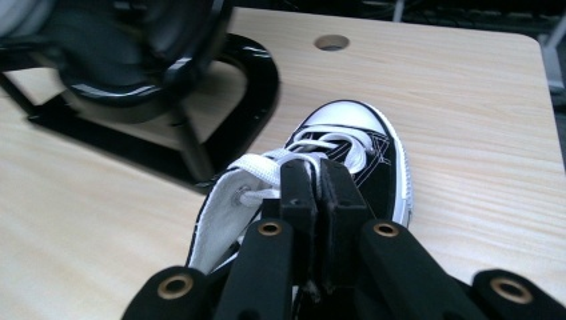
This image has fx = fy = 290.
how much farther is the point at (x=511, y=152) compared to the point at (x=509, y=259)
6 cm
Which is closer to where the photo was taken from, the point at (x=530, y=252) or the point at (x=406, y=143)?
The point at (x=530, y=252)
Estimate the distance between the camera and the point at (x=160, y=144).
28 cm
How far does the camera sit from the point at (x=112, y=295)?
20 cm
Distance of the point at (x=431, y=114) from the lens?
29 cm
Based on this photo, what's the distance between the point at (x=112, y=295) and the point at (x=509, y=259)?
27 cm
